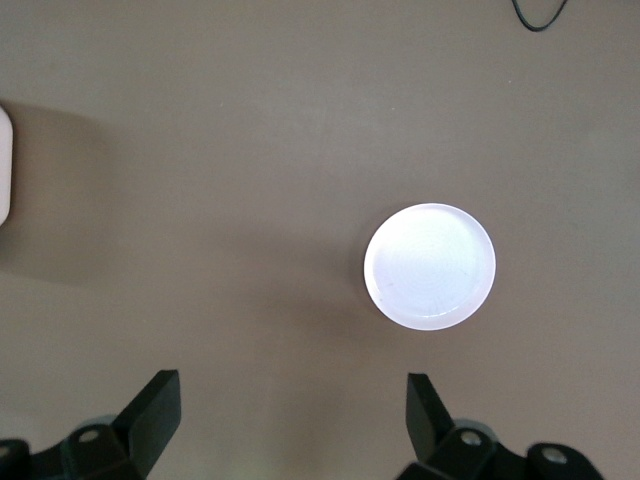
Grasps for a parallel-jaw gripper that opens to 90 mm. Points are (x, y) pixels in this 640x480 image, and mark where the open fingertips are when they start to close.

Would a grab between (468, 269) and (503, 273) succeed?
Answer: Yes

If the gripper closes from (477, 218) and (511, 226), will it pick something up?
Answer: No

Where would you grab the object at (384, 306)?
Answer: [[449, 233], [454, 201]]

